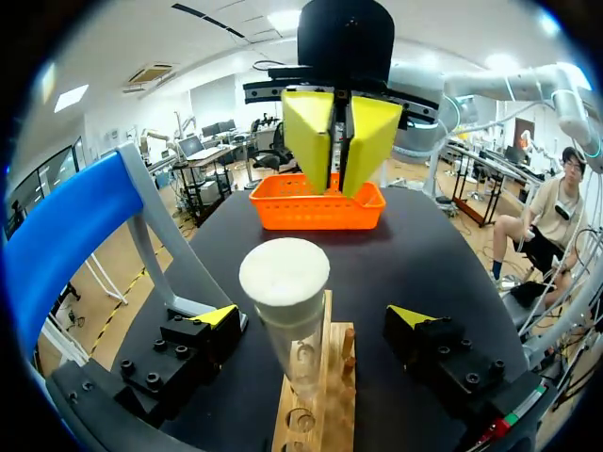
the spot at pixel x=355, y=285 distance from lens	31.5 centimetres
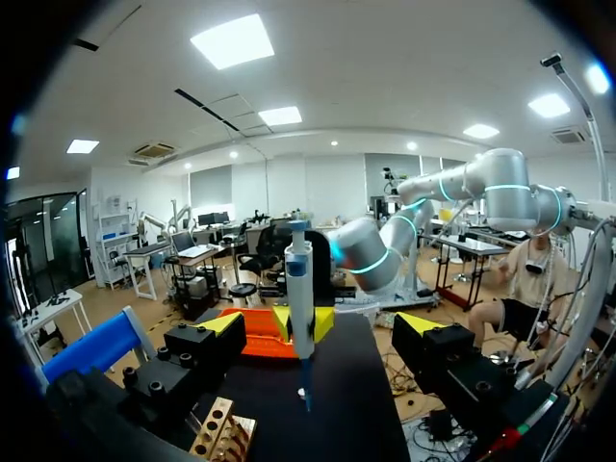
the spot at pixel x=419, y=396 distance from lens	92.1 centimetres
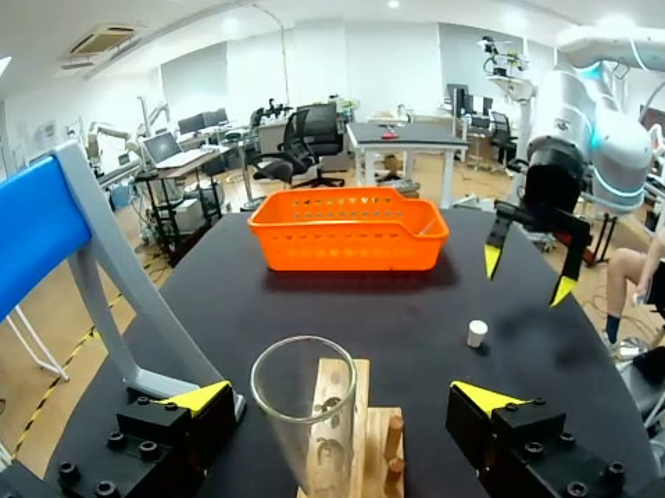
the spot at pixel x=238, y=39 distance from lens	424.3 centimetres
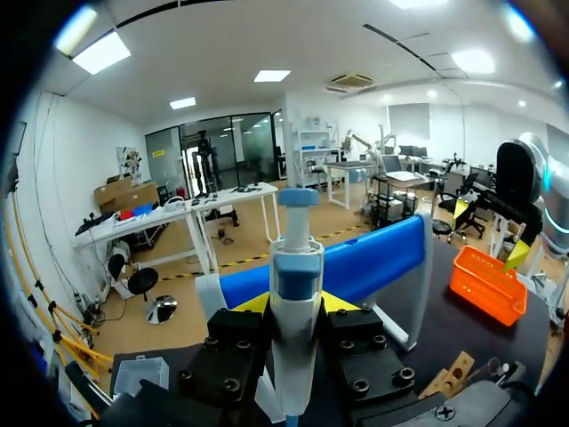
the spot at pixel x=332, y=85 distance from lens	349.1 centimetres
